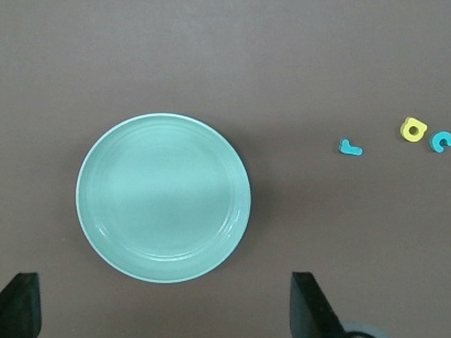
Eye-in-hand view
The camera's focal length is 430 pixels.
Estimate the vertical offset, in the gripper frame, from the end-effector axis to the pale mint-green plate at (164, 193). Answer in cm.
down 5.2
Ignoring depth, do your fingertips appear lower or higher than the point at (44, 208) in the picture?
lower
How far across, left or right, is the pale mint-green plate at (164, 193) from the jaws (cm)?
left 2.4
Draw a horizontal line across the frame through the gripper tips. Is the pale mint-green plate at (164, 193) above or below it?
above
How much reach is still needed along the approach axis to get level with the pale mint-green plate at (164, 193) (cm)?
33.1
